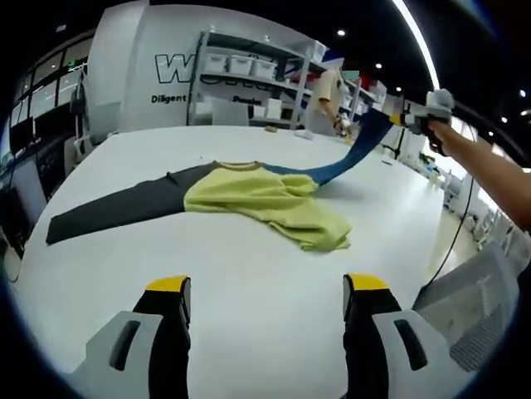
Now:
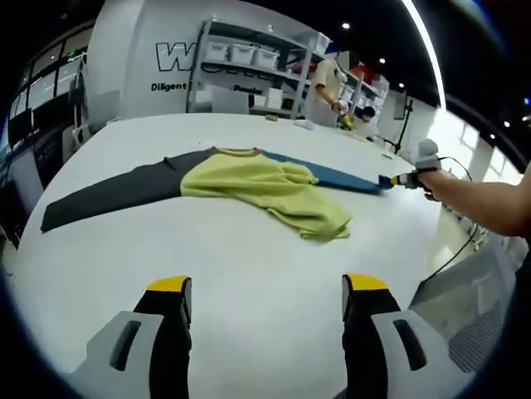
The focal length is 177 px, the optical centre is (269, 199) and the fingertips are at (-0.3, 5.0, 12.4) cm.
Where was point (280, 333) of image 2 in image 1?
[281, 339]
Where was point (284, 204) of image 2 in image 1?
[285, 217]
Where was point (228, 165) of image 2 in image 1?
[230, 179]
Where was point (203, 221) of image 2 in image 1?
[207, 236]
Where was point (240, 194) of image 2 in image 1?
[241, 208]
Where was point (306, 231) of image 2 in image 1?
[307, 243]
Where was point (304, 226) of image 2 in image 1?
[304, 238]
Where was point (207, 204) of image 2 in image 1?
[209, 219]
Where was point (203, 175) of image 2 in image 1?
[206, 190]
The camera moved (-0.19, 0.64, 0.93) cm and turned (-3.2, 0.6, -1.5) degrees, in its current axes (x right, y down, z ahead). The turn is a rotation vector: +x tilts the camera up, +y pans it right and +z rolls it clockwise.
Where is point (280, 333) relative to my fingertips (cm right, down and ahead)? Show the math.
Same point in image 1: (281, 339)
Lens distortion: too large to triangulate
Estimated depth: about 13.0 cm
Right of the camera: about 1.0 cm
Down from the camera: about 12.6 cm
Offset = (right, down, depth) - fingertips = (1.0, 12.6, 13.0) - (-0.3, 5.0, 12.4) = (1.3, 7.6, 0.6) cm
Between the fingers? no
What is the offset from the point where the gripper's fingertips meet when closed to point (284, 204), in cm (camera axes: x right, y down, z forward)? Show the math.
Same point in image 1: (285, 217)
Lens distortion: small
With the camera's turn undone = (285, 217) rotated by (3.2, -0.6, 1.5) degrees = (283, 207)
Disparity in y = 207 - 204 = 3 px, too small to triangulate
Estimated depth: about 27.8 cm
Right of the camera = (x - centre x) * depth / focal length = (284 - 269) * 27.8 / 177 = 2.4 cm
Down from the camera = (y - centre y) * depth / focal length = (204 - 199) * 27.8 / 177 = 0.8 cm
Offset = (right, down, depth) - fingertips = (2.4, 0.8, 27.8) - (-0.3, 5.0, 12.4) = (2.7, -4.2, 15.4) cm
Between the fingers? no
